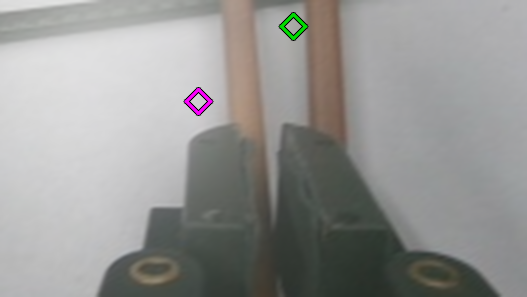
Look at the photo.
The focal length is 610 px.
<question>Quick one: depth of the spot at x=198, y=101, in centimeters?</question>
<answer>11.9 centimetres.</answer>
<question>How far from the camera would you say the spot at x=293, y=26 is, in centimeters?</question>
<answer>12.6 centimetres.</answer>
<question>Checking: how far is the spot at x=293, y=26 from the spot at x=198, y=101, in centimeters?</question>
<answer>2.5 centimetres.</answer>
